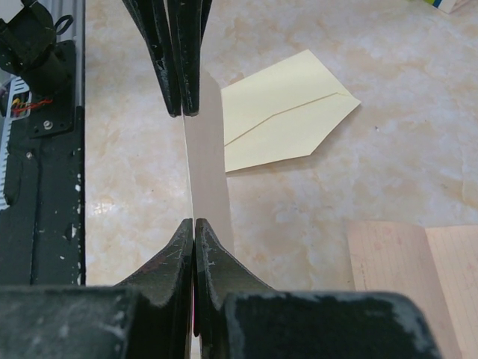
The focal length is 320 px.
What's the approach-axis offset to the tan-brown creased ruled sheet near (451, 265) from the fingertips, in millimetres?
Approximately 67 millimeters
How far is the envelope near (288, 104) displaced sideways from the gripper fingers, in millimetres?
123 millimeters right
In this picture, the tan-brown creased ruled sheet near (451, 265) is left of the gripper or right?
Right
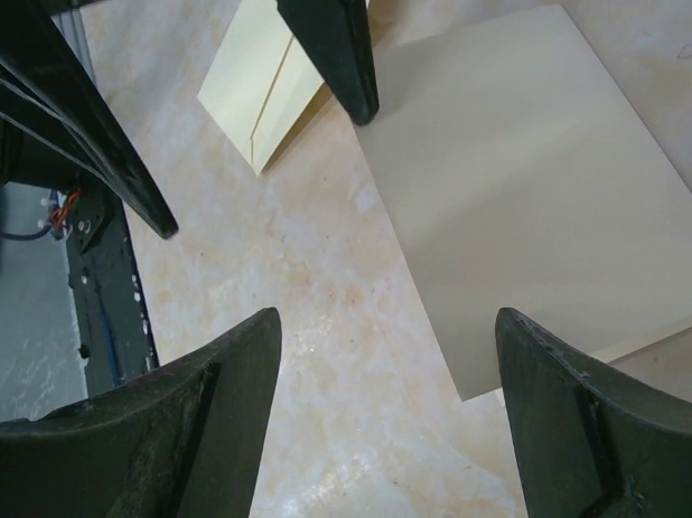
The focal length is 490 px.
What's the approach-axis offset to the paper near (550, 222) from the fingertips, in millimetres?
Approximately 38 millimeters
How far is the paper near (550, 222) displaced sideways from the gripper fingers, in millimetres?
57 millimeters right
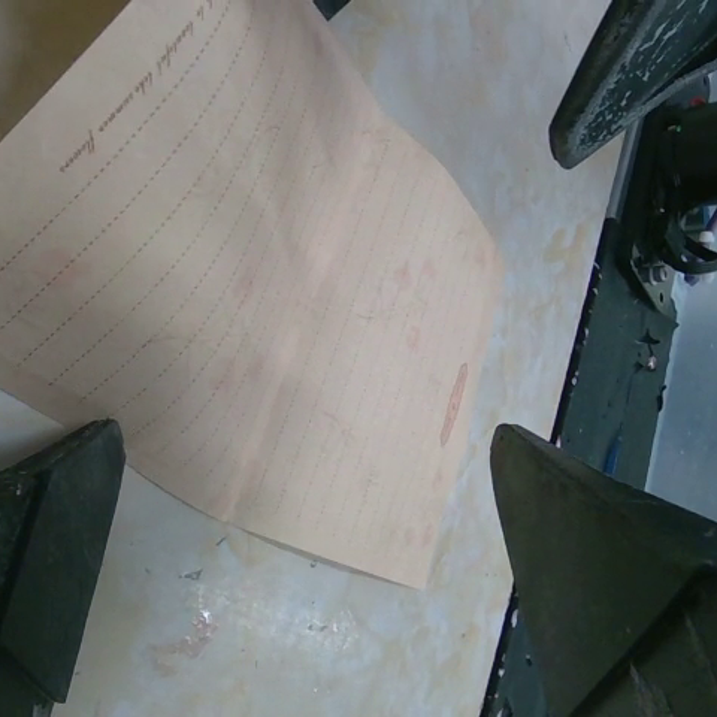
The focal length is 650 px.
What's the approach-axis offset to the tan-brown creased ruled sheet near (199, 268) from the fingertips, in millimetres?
Approximately 48 millimeters
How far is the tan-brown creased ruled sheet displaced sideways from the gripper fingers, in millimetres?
27 millimeters left
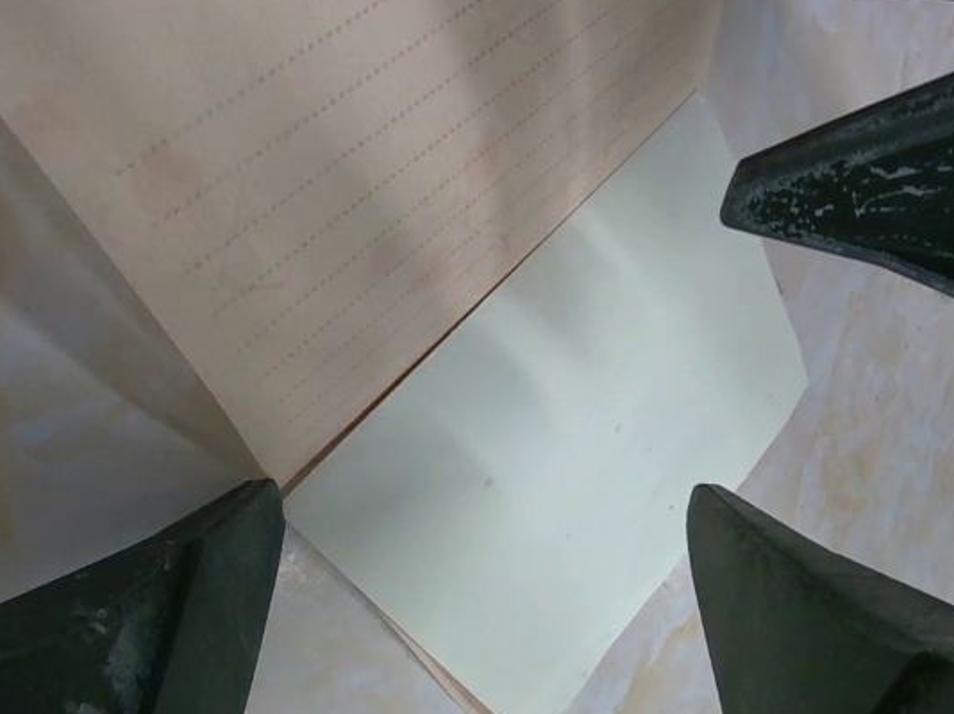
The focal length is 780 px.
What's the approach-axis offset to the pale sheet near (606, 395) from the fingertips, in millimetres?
Approximately 52 millimeters
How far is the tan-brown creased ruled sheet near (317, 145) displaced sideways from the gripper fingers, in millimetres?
31 millimeters left
